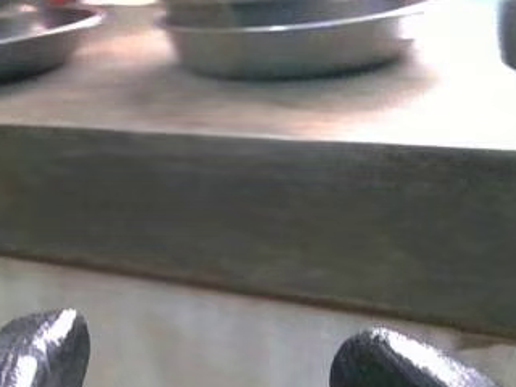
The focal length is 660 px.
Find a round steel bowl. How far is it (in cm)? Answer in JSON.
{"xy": [321, 47], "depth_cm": 32.7}
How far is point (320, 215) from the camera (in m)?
0.276
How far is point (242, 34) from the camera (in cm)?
32.9
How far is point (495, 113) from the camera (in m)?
0.275
